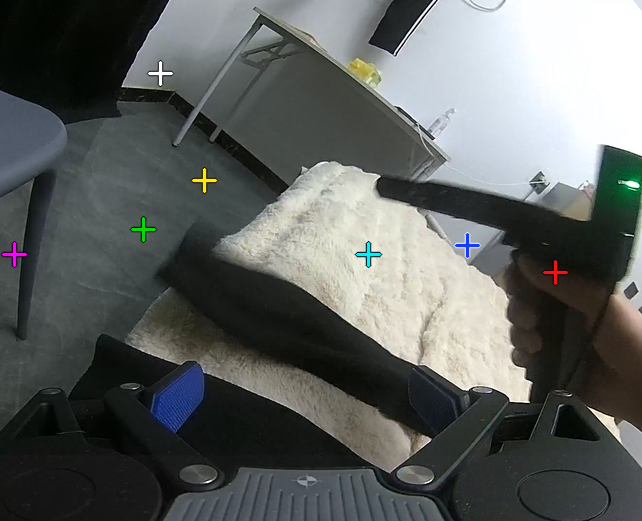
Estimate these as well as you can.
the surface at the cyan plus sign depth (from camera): 49.7 centimeters
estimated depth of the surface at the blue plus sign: 180.6 centimeters
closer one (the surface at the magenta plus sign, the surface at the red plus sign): the surface at the red plus sign
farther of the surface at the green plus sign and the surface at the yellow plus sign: the surface at the yellow plus sign
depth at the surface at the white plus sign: 167.4 centimeters
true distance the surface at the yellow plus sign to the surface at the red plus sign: 158.2 centimeters
